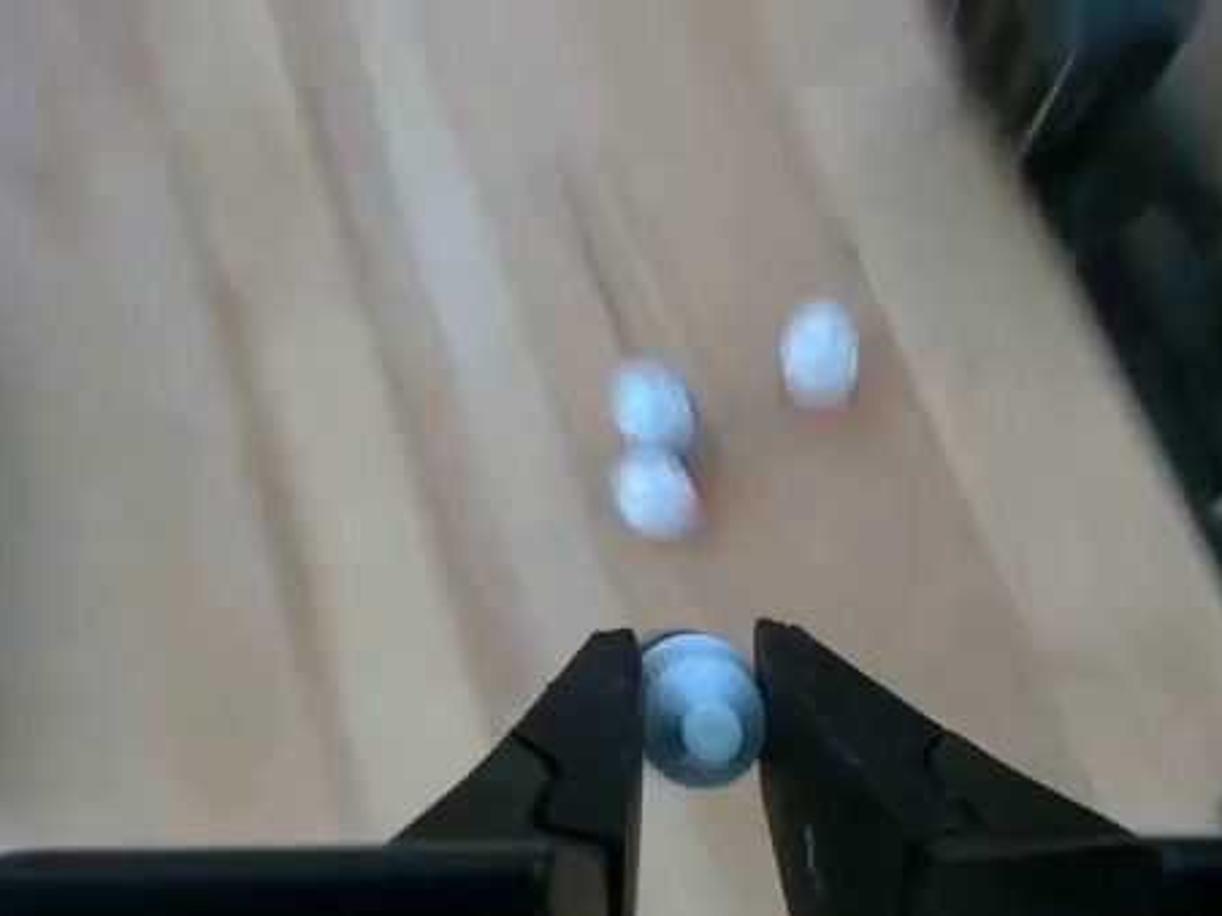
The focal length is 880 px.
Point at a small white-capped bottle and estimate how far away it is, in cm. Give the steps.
Position in the image: (697, 708)
Opposite edges: (704, 635), (704, 787)
Span in the image = 787 - 635 = 152 px
Physical span ≈ 1.7 cm
Depth = focal length * physical span / span in the image = 880 * 1.7 / 152 = 9.8 cm
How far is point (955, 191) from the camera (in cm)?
23.2
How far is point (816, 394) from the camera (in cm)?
20.2
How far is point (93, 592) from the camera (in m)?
0.27
